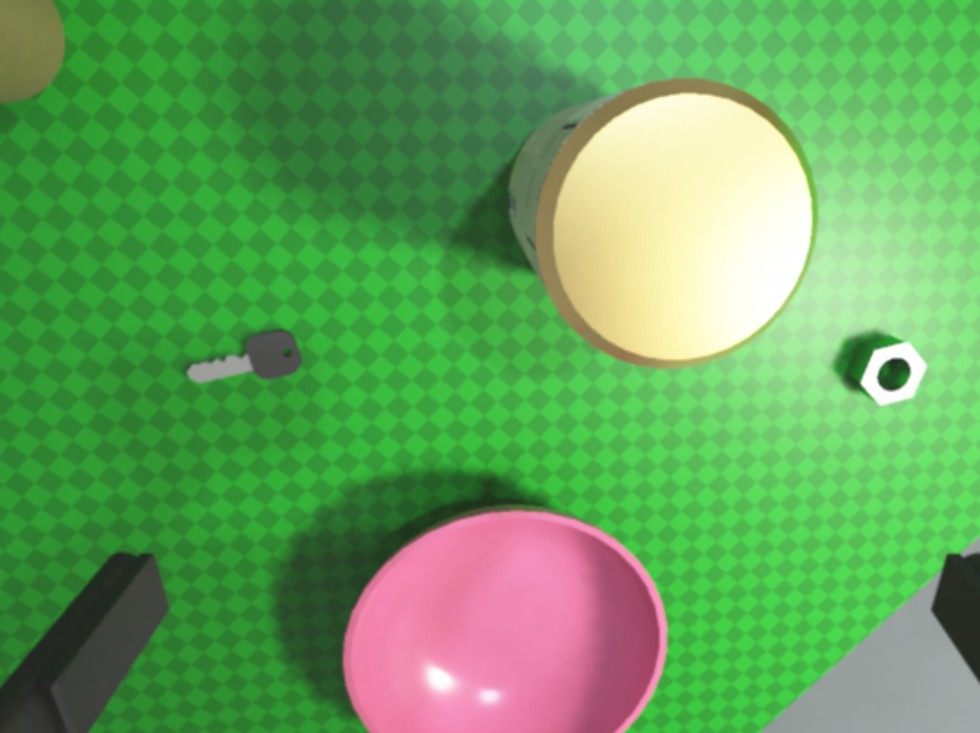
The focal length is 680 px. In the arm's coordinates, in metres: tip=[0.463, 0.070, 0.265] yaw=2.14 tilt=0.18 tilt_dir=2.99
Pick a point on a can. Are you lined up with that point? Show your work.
Can: pixel (666, 220)
Going straight down, the gripper lands at: (490, 283)
Error right in the picture ≈ 0.040 m
Error up in the picture ≈ 0.037 m
Picture right, in the arm's axes = (cos(yaw), sin(yaw)) = (cos(2.14), sin(2.14)) = (-0.539, 0.842)
Picture up, in the arm's axes = (-sin(yaw), cos(yaw)) = (-0.842, -0.539)
Move = error right × picture right + error up × picture up = 0.040 × (-0.539, 0.842) + 0.037 × (-0.842, -0.539) = (-0.053, 0.014) m
New position = tip + move = (0.463, 0.070) + (-0.053, 0.014) = (0.410, 0.084) m
Length of the move = √((-0.053)² + 0.014²) = 0.055 m
Lined up (within 0.02 m)? 0.055 ≥ 0.02, so no
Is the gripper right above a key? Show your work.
Key: pixel (256, 358)
Going straight down, the gripper lands at: (490, 283)
Error right in the picture ≈ -0.095 m
Error up in the picture ≈ -0.027 m
Picture right, in the arm's axes = (cos(yaw), sin(yaw)) = (cos(2.14), sin(2.14)) = (-0.539, 0.842)
Picture up, in the arm's axes = (-sin(yaw), cos(yaw)) = (-0.842, -0.539)
Move = error right × picture right + error up × picture up = -0.095 × (-0.539, 0.842) + (-0.027) × (-0.842, -0.539) = (0.074, -0.065) m
New position = tip + move = (0.463, 0.070) + (0.074, -0.065) = (0.537, 0.005) m
Length of the move = √(0.074² + (-0.065)²) = 0.098 m
Lined up (within 0.02 m)? 0.098 ≥ 0.02, so no
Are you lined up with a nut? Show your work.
Nut: pixel (896, 376)
Going straight down, the gripper lands at: (490, 283)
Error right in the picture ≈ 0.180 m
Error up in the picture ≈ -0.047 m
Picture right, in the arm's axes = (cos(yaw), sin(yaw)) = (cos(2.14), sin(2.14)) = (-0.539, 0.842)
Picture up, in the arm's axes = (-sin(yaw), cos(yaw)) = (-0.842, -0.539)
Move = error right × picture right + error up × picture up = 0.180 × (-0.539, 0.842) + (-0.047) × (-0.842, -0.539) = (-0.057, 0.177) m
New position = tip + move = (0.463, 0.070) + (-0.057, 0.177) = (0.406, 0.247) m
Length of the move = √((-0.057)² + 0.177²) = 0.186 m
Lined up (within 0.02 m)? 0.186 ≥ 0.02, so no
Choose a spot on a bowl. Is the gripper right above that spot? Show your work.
Bowl: pixel (506, 638)
Going straight down, the gripper lands at: (490, 283)
Error right in the picture ≈ 0.002 m
Error up in the picture ≈ -0.170 m
Picture right, in the arm's axes = (cos(yaw), sin(yaw)) = (cos(2.14), sin(2.14)) = (-0.539, 0.842)
Picture up, in the arm's axes = (-sin(yaw), cos(yaw)) = (-0.842, -0.539)
Move = error right × picture right + error up × picture up = 0.002 × (-0.539, 0.842) + (-0.170) × (-0.842, -0.539) = (0.142, 0.093) m
New position = tip + move = (0.463, 0.070) + (0.142, 0.093) = (0.605, 0.163) m
Length of the move = √(0.142² + 0.093²) = 0.170 m
Lined up (within 0.02 m)? 0.170 ≥ 0.02, so no
